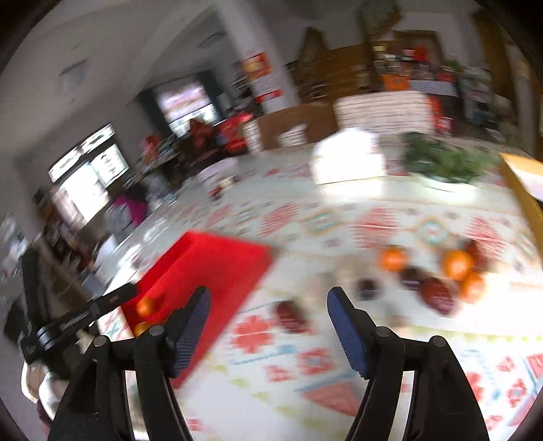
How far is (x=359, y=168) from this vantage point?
0.378m

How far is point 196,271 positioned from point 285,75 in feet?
9.421

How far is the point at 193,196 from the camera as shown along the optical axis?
29.10 inches

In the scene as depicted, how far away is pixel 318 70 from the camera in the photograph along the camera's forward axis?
2.963m

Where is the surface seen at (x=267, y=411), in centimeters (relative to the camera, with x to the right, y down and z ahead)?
(-0.1, 17.5, 15.0)

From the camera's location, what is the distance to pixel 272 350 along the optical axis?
206mm

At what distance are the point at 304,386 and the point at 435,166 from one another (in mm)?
400

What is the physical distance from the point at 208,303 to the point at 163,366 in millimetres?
47

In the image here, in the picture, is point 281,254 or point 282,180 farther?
point 282,180

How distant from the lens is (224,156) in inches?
136.31

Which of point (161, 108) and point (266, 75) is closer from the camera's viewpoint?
point (266, 75)

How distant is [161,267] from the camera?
395 millimetres

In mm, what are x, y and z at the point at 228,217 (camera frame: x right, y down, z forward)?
(-93, -40, 486)

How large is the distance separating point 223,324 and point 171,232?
405 millimetres

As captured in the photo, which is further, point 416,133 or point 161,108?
point 161,108

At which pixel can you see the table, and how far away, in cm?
(339, 217), 33.4 cm

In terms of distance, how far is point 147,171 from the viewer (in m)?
4.006

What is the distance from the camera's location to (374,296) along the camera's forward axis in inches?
8.01
